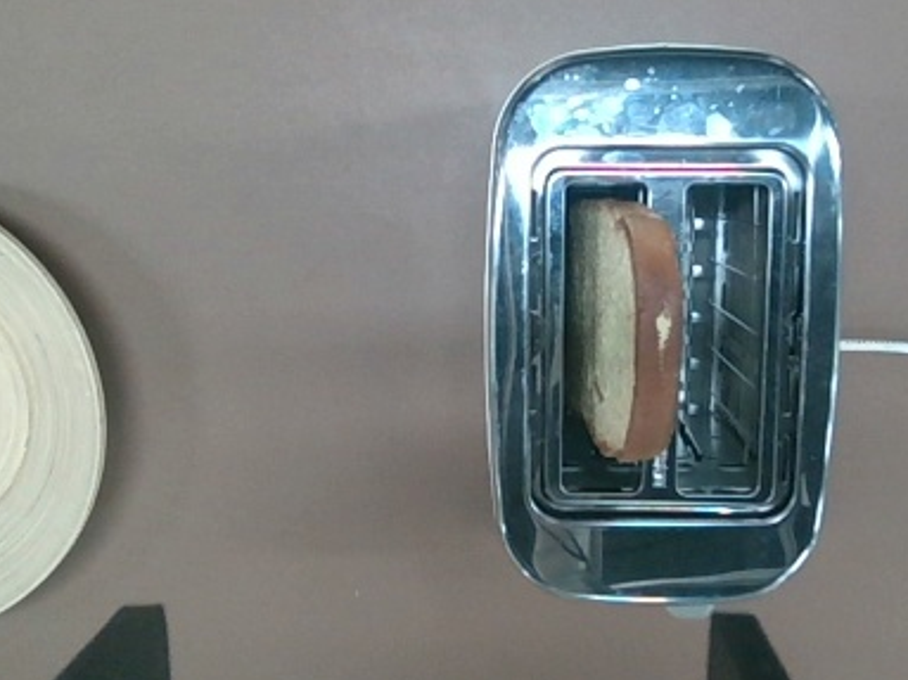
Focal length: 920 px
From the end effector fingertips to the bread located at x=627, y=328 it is 21 cm.
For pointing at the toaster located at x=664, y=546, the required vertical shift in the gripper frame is down.
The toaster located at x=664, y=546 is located 27 cm from the end effector's fingertips.
